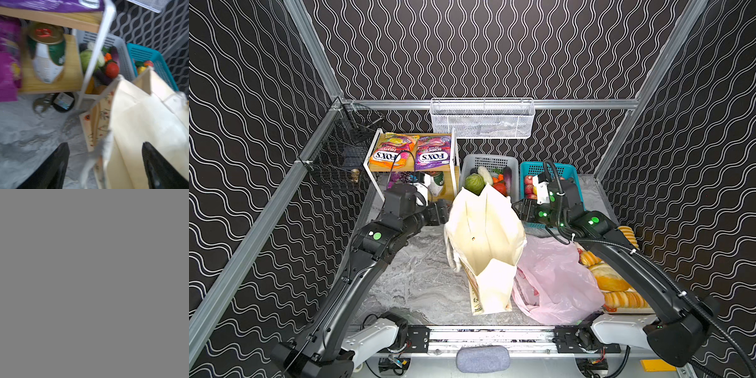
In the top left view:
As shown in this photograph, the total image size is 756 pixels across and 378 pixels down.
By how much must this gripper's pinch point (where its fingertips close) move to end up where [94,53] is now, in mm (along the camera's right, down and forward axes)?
(-9, -112, 82)

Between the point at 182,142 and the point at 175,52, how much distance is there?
29.44 inches

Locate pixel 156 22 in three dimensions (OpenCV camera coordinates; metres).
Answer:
(0.350, -0.374, 0.535)

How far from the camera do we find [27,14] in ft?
0.384

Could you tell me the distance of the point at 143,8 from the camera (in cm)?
46.3

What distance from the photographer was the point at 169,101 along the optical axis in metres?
0.222

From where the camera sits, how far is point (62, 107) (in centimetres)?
39.8

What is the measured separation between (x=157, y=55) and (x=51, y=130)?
0.704 m

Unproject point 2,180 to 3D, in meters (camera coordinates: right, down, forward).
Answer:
(-0.226, 0.201, 0.306)

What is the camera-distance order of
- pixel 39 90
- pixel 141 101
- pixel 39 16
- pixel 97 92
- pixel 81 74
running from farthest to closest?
pixel 97 92, pixel 81 74, pixel 39 90, pixel 141 101, pixel 39 16

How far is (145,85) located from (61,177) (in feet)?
0.689

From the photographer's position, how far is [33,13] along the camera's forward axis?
4.61 inches

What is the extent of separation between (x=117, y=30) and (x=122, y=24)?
0.036m

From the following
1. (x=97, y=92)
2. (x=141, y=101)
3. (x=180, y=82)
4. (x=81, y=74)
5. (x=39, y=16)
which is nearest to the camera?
(x=39, y=16)

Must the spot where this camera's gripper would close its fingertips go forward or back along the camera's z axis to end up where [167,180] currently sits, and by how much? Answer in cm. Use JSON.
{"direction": "back", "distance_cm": 4.0}

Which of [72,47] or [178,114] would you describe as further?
[72,47]

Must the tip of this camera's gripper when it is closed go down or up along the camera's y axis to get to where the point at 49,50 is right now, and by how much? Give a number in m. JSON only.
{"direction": "up", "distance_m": 0.115}

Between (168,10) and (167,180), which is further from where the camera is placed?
(168,10)

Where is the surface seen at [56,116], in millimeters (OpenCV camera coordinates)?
(-132, 73, 401)

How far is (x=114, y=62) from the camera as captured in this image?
51.5cm

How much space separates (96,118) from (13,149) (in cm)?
25.0

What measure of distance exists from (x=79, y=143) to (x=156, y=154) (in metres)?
0.349

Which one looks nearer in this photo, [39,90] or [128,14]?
[39,90]

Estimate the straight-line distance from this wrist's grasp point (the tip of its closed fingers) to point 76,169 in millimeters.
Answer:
318

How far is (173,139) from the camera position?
23.1 centimetres

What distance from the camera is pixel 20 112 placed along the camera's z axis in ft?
1.237

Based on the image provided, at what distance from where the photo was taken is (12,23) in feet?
0.764
